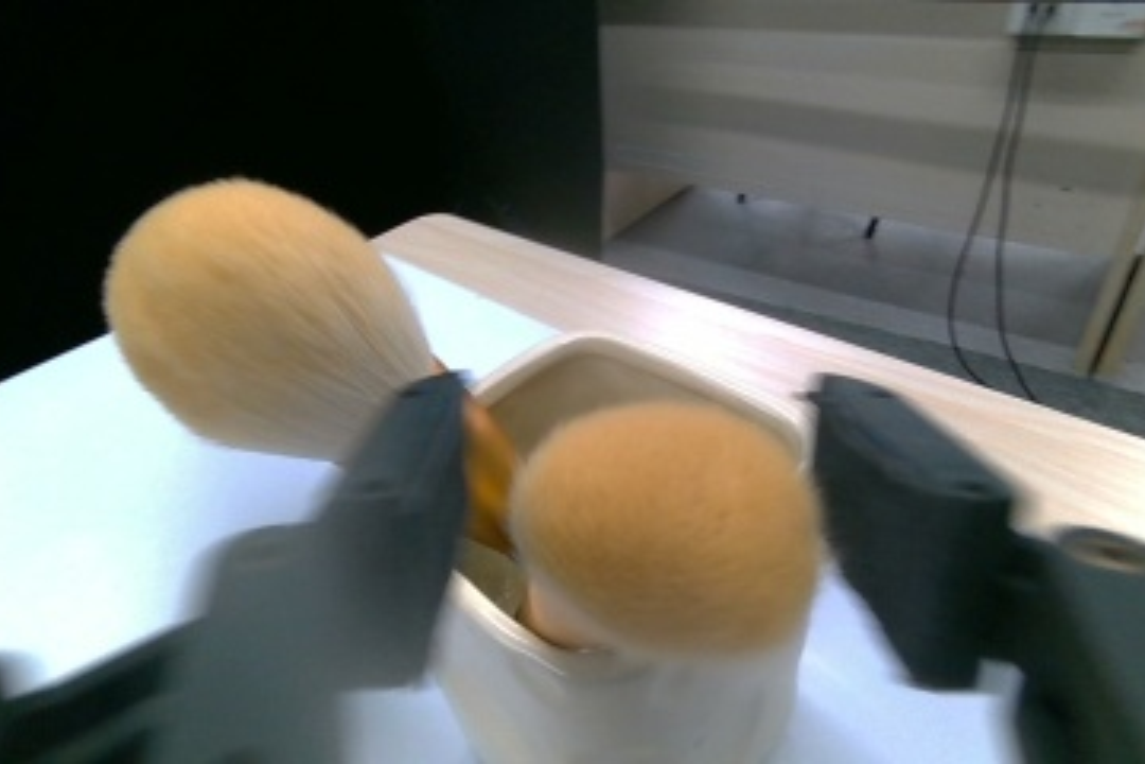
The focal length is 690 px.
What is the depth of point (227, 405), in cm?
11.4
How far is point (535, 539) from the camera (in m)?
0.078
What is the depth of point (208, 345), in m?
0.109
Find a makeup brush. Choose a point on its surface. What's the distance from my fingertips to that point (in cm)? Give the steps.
Where the fingertips would meet: at (632, 421), depth ≈ 11.2 cm
Makeup brush: at (268, 329), depth ≈ 11.0 cm
Forward = object depth - fingertip depth = 11.0 - 11.2 = -0.2 cm
Right of the fingertips ≈ -5.8 cm
Down from the fingertips ≈ -1.5 cm
Distance = √(forward² + right² + down²) = √((-0.2)² + (-5.8)² + (-1.5)²) = 6.0 cm
